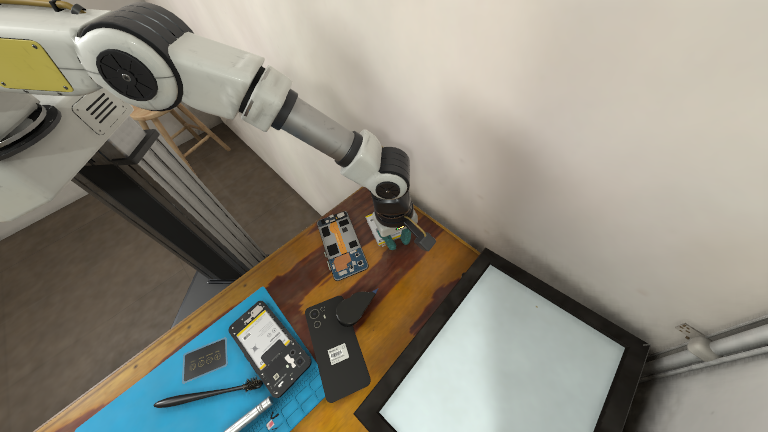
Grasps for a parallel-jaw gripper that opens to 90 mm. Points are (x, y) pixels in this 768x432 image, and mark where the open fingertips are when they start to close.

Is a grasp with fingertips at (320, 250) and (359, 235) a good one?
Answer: Yes

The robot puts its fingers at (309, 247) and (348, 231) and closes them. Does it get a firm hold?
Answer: No

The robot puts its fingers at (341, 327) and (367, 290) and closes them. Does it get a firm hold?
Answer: Yes

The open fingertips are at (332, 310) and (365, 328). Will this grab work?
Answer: Yes

